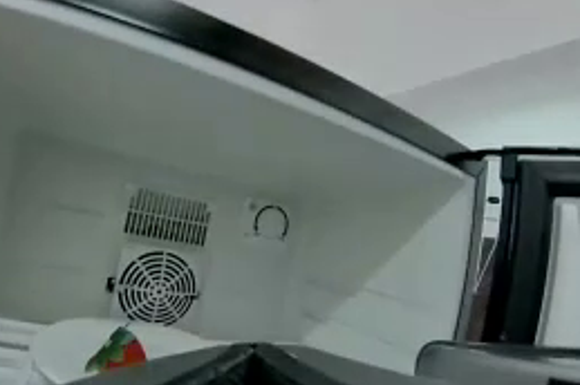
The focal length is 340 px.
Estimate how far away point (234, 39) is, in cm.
15.2
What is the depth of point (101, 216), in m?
0.31
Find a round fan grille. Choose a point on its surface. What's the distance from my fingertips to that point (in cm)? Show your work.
Where the fingertips would meet: at (275, 340), depth ≈ 11.0 cm
Round fan grille: at (155, 289), depth ≈ 31.6 cm
Ahead = object depth - fingertip depth = 31.6 - 11.0 = 20.6 cm
Right of the fingertips ≈ -10.3 cm
Down from the fingertips ≈ 4.9 cm
Total distance = √(ahead² + right² + down²) = √(20.6² + (-10.3)² + 4.9²) = 23.5 cm
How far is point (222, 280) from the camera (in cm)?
36.3
